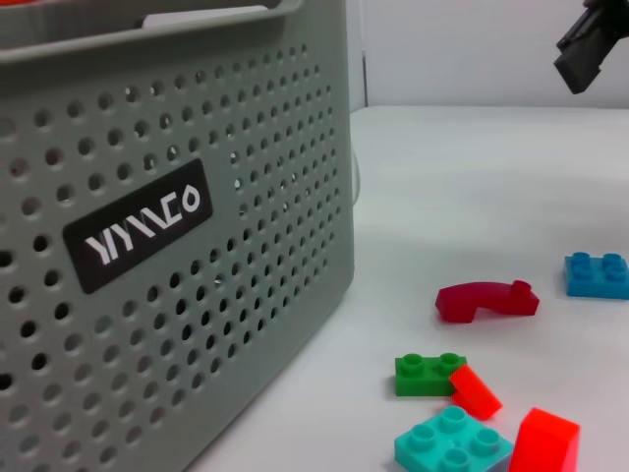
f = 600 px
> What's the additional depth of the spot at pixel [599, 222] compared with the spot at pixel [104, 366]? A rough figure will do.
~229 mm.
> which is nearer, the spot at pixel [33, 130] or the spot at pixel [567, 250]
The spot at pixel [33, 130].
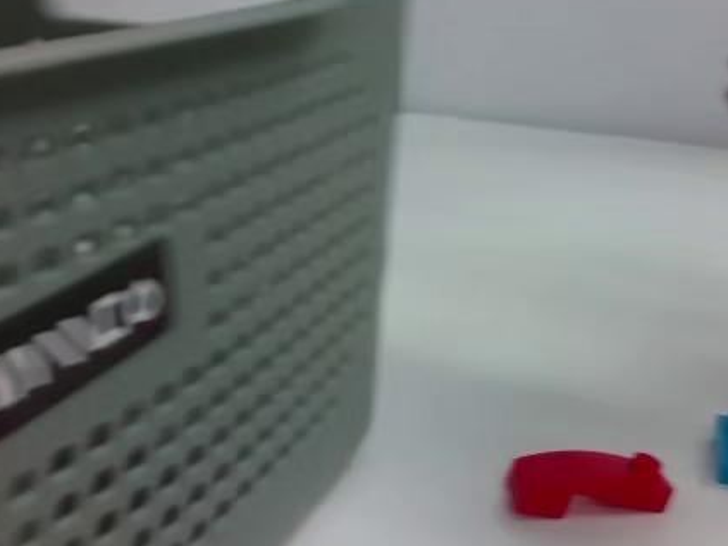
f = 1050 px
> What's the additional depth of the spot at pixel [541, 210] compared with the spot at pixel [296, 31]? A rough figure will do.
~374 mm.
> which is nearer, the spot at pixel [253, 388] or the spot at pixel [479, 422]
The spot at pixel [253, 388].
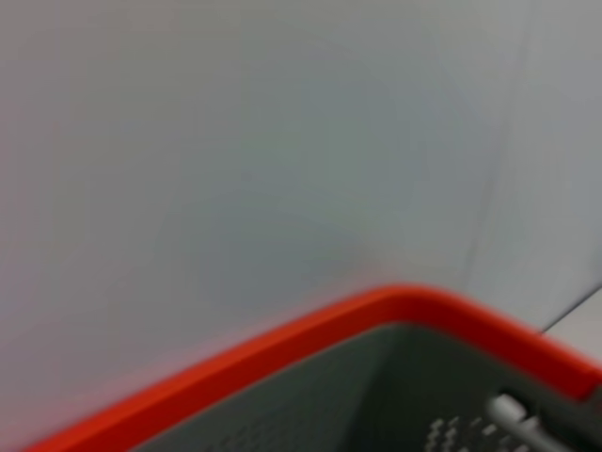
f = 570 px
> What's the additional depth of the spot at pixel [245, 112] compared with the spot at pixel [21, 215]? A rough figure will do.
~38 mm.
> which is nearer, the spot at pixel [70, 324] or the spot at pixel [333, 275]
The spot at pixel [70, 324].
